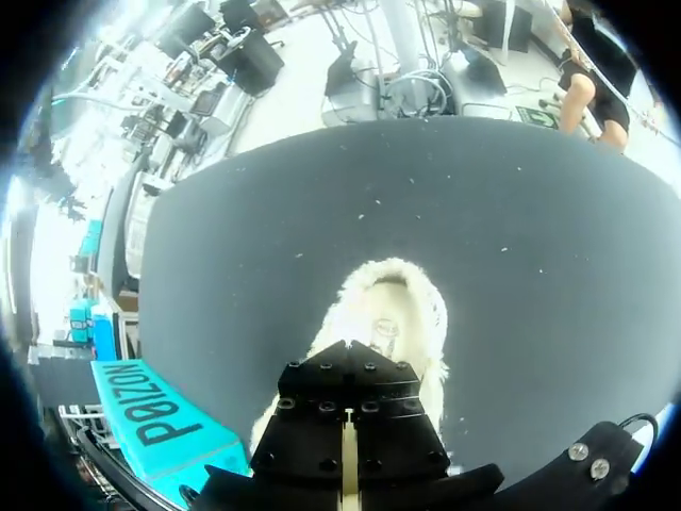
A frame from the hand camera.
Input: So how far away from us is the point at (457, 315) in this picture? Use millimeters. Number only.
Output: 149
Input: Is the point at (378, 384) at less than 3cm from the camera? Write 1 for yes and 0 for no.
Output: 0
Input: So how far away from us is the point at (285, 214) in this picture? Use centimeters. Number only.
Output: 21.2
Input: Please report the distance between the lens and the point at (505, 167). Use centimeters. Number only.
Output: 14.6
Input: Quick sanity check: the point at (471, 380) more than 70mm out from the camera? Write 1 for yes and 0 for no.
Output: 1
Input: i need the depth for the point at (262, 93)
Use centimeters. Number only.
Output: 149.9
